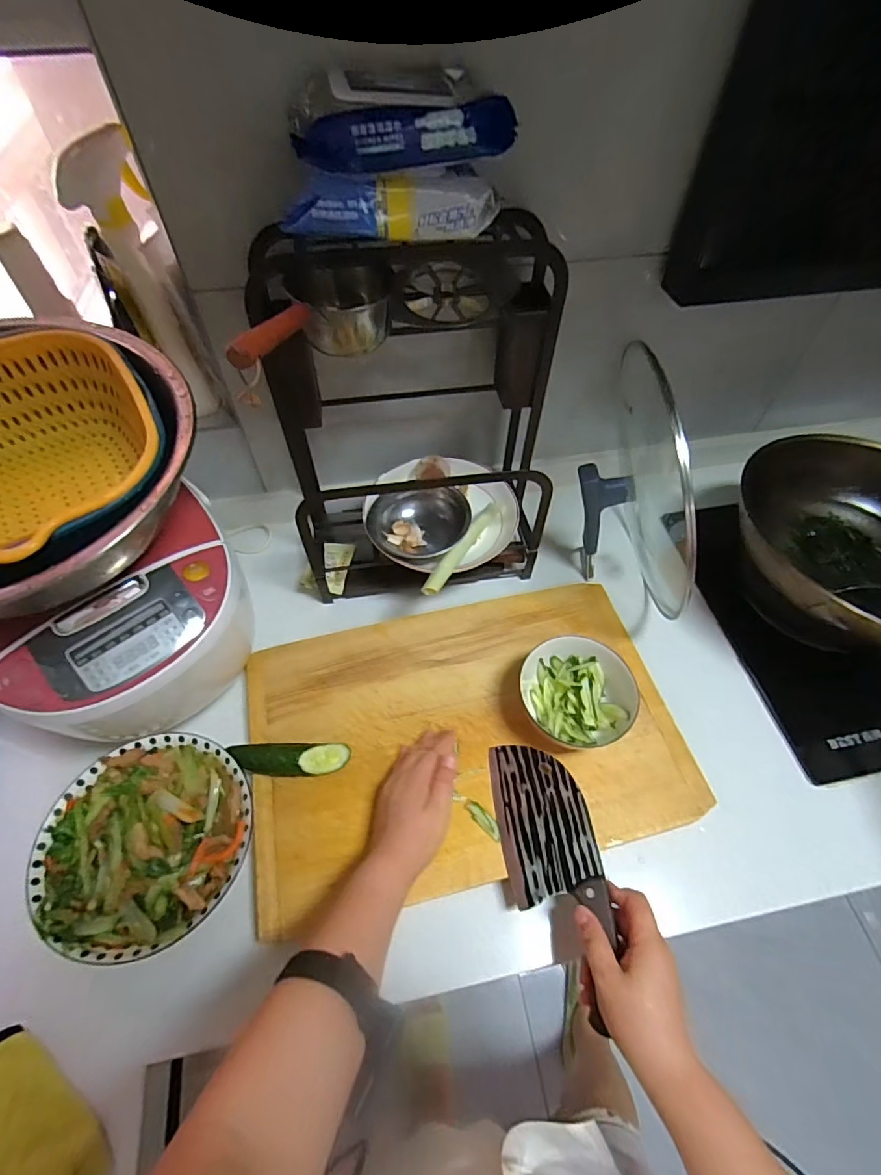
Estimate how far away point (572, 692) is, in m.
0.546
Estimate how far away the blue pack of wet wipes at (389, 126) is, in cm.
39.4
